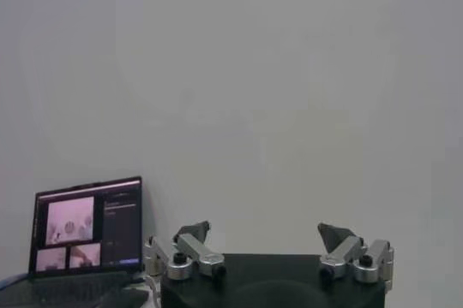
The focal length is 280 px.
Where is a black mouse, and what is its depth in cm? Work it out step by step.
Location: (122, 302)
Edges: (101, 302), (145, 302)
Span in pixels = 145 - 101 = 44 px
Physical span ≈ 7.4 cm
Depth = focal length * physical span / span in pixels = 280 * 7.4 / 44 = 47.1 cm
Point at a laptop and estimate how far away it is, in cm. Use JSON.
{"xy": [86, 246], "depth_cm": 75.2}
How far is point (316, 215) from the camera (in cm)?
70.1
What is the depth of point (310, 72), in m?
0.72
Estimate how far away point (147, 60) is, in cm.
81.1
